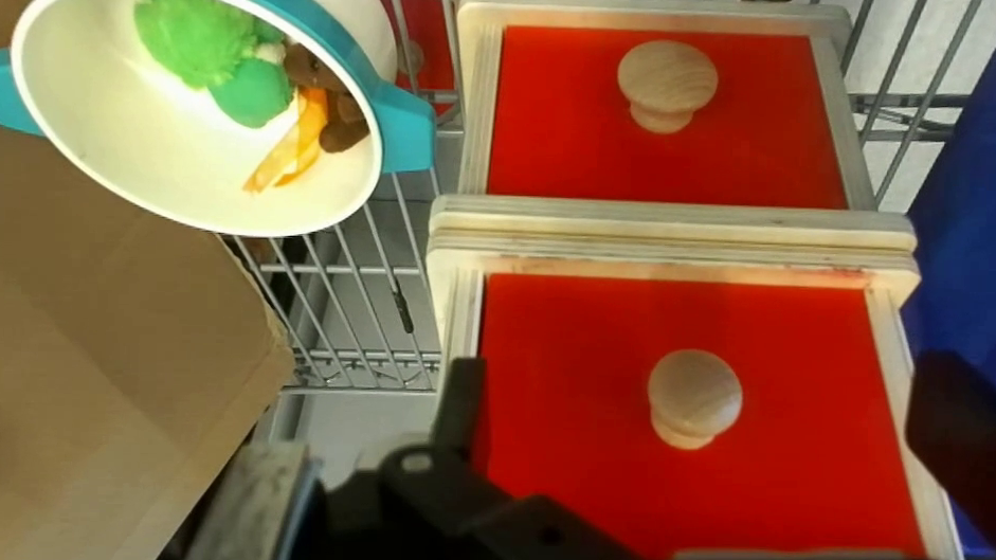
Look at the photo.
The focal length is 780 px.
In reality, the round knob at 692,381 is 2.3 cm wide.
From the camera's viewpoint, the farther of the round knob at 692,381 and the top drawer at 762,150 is the top drawer.
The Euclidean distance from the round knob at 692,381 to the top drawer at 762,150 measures 9.8 cm.
